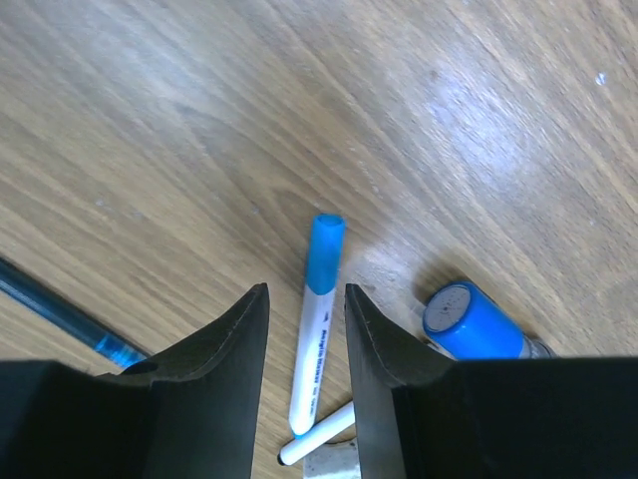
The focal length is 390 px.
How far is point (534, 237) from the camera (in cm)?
15.7
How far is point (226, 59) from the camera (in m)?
0.13
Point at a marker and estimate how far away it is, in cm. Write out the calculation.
Position in the image: (329, 227)
Edges: (300, 323), (329, 327)
Size in pixels = sqrt((329 - 300)**2 + (327 - 323)**2) = 29 px
True size ~ 1.2 cm
Depth = focal length * true size / size in pixels = 390 * 1.2 / 29 = 16.1 cm
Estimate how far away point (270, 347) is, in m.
0.19
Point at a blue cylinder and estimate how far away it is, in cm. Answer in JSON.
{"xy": [464, 321], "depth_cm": 14.6}
